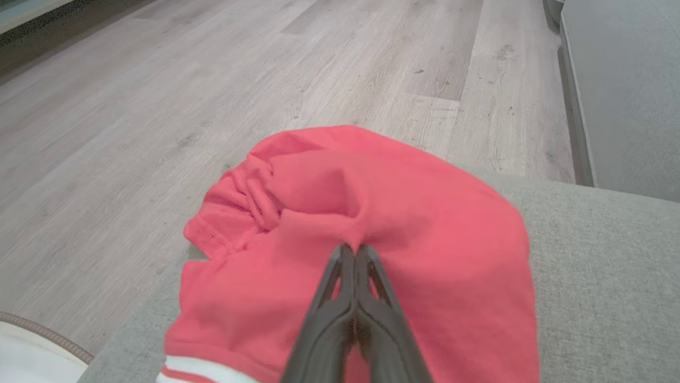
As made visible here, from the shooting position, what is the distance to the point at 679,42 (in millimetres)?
499

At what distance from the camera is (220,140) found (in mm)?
921

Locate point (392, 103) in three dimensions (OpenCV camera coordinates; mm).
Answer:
(151, -250, 1006)

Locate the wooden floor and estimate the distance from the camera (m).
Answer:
(185, 66), 1.232 m

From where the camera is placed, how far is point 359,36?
134.7cm

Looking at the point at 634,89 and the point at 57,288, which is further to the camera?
the point at 57,288

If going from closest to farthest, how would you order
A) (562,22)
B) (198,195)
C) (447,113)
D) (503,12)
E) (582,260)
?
(582,260) < (198,195) < (447,113) < (562,22) < (503,12)

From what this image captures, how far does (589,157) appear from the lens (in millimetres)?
658

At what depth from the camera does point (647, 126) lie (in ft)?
1.55

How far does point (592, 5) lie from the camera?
84.5 cm

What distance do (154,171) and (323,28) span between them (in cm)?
90.2

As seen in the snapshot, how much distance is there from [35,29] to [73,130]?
3.255 ft

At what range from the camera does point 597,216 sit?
21.8 cm

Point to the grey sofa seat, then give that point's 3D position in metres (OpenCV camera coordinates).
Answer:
(675,325), at (0.170, 0.067, 0.153)

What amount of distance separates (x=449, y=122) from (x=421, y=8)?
0.85m

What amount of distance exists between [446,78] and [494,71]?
0.17 metres

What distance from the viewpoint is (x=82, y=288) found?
0.62 meters

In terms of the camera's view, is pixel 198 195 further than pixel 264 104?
No

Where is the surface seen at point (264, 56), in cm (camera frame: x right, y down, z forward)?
(-26.2, -47.1, 125.6)

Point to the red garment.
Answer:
(450, 240)
